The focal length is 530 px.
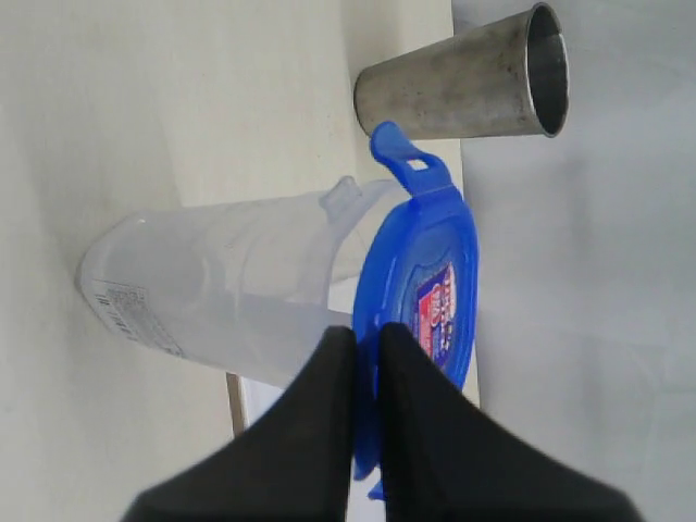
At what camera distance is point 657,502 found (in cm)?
54.2

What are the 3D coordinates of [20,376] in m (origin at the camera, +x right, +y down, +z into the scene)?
(-0.149, 0.061, 0.247)

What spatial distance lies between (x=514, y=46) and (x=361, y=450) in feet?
1.021

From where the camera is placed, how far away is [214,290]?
20.5 centimetres

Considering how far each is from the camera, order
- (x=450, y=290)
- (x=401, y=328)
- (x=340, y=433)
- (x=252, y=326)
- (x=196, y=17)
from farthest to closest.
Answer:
(x=196, y=17) → (x=252, y=326) → (x=450, y=290) → (x=401, y=328) → (x=340, y=433)

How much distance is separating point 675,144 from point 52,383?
1.658ft

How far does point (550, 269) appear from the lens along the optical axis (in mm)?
563

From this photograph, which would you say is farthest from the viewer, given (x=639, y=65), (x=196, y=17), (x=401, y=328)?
(x=639, y=65)

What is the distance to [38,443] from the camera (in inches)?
9.93

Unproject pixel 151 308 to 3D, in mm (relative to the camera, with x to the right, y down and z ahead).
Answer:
(-85, 29, 234)

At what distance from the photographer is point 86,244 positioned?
0.272 metres

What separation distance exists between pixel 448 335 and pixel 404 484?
0.096 metres

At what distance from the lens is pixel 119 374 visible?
11.19 inches

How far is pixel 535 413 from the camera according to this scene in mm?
602

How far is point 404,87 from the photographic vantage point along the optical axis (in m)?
0.413

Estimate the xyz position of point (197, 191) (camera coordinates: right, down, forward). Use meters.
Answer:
(-0.091, -0.030, 0.326)

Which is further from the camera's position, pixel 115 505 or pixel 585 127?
pixel 585 127

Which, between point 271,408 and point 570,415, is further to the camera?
point 570,415

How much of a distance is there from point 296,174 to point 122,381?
185 millimetres

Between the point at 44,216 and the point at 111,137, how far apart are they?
55 millimetres

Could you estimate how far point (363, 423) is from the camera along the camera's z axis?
11.3cm

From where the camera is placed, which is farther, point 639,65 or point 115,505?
point 639,65

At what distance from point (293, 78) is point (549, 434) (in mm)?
469
